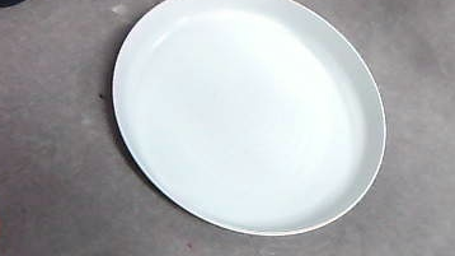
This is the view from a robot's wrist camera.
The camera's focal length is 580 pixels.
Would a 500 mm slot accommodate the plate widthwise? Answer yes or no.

yes

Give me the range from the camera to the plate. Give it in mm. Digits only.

397

